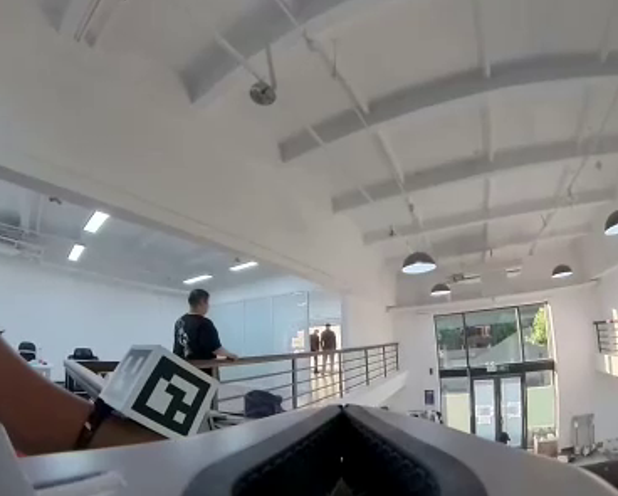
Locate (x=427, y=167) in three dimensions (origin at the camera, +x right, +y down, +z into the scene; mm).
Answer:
(1439, -1048, 2955)

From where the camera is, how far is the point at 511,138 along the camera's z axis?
2273mm

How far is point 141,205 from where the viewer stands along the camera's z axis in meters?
1.576

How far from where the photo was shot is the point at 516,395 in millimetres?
3781

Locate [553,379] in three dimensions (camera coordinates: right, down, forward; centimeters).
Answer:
(513.5, 261.4, 343.3)

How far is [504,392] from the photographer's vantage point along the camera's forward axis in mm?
3952

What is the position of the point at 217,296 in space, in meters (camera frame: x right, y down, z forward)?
(-2.141, 1.082, 5.780)

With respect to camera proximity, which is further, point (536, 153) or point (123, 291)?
point (123, 291)

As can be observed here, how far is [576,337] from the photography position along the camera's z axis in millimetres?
3344

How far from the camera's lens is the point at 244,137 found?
8.077 ft

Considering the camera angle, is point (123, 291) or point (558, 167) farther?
point (123, 291)

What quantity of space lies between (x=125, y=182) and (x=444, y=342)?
6137 millimetres

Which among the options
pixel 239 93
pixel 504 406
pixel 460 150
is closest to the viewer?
pixel 239 93

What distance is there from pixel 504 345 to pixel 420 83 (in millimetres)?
5406

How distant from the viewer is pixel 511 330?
4.329 meters

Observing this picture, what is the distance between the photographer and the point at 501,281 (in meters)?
3.786

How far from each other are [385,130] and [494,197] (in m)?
2.064

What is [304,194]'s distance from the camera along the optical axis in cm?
323.5

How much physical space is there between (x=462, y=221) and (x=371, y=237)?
156.3 cm

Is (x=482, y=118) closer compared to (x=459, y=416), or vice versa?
(x=482, y=118)

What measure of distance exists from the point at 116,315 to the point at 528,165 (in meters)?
7.416

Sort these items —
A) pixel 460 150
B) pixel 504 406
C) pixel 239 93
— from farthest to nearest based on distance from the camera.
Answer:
pixel 504 406 > pixel 460 150 > pixel 239 93

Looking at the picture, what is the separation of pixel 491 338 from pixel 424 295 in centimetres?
186.3
